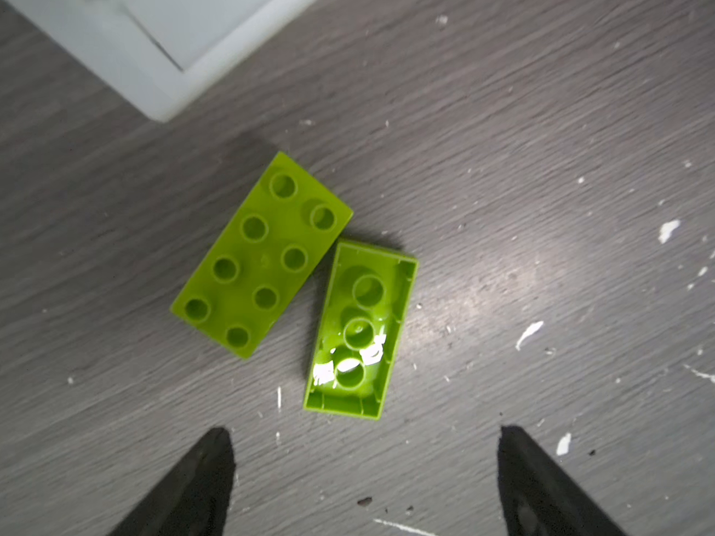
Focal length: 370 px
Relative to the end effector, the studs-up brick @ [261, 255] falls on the left.
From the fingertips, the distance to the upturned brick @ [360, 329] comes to 5.5 cm.
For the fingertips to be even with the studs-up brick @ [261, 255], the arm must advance 4.8 cm.
